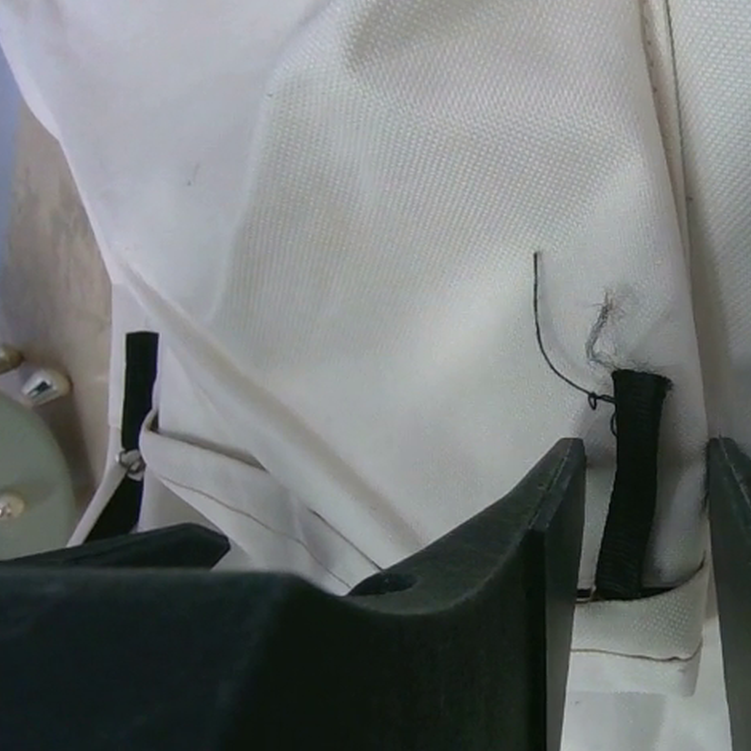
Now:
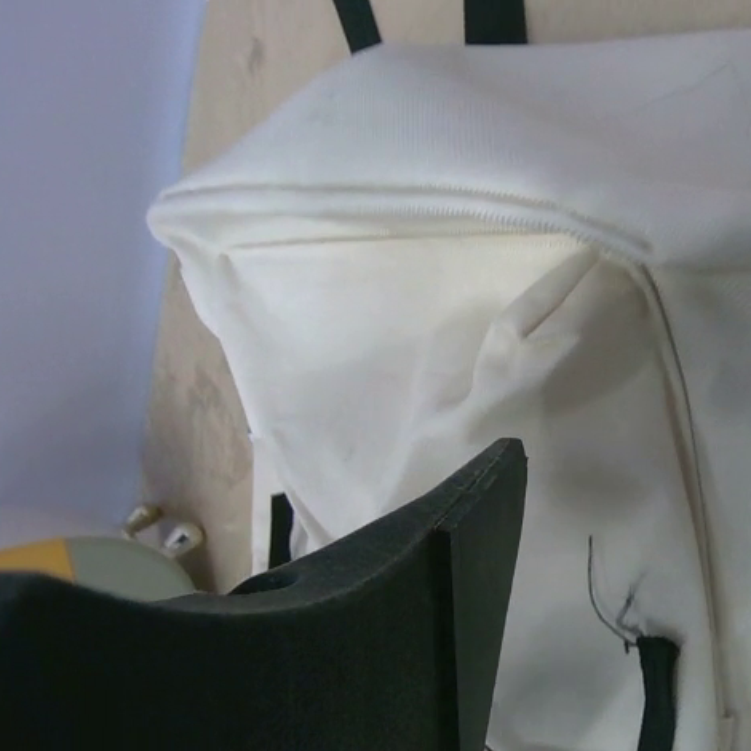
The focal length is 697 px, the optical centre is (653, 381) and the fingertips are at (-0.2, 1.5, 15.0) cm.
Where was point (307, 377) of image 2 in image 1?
[140, 115]
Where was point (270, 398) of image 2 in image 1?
[101, 157]
